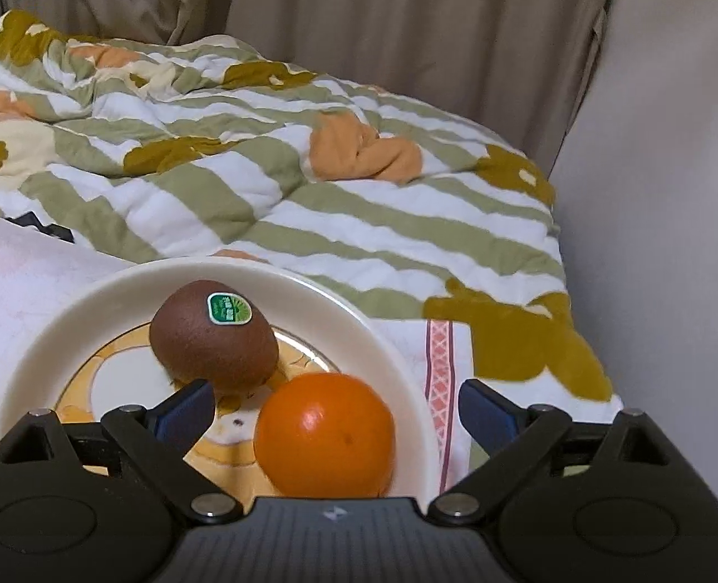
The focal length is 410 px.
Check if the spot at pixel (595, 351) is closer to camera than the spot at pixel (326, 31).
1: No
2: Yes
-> 2
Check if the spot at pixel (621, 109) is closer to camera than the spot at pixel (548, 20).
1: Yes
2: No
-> 1
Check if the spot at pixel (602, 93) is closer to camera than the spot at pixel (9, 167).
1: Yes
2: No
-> 2
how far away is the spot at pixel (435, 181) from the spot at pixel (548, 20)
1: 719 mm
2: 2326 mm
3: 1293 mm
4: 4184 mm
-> 1
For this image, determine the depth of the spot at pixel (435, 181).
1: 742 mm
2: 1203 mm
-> 1
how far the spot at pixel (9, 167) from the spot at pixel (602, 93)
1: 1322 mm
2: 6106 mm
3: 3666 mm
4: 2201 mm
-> 1
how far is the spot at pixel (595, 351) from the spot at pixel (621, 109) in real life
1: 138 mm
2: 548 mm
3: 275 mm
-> 2
